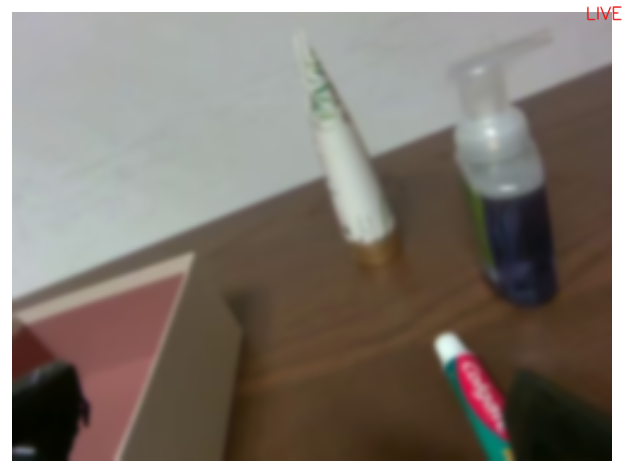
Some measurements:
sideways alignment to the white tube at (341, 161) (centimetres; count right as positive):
4.2
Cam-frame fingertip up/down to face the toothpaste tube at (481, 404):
down
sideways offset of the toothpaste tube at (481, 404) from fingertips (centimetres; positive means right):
10.4
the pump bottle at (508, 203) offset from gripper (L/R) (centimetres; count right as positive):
13.0
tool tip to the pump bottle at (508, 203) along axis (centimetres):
17.4
